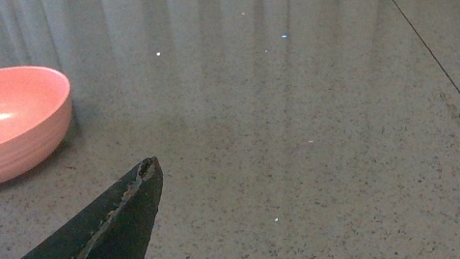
How far ahead, along the approach direction, is the deep round pink bowl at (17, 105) from the gripper fingers? Tell me briefly. Something like 0.232 m.
Compute the lateral displacement of the deep round pink bowl from the center of the fingertips. Tell me briefly. 0.259 m left.
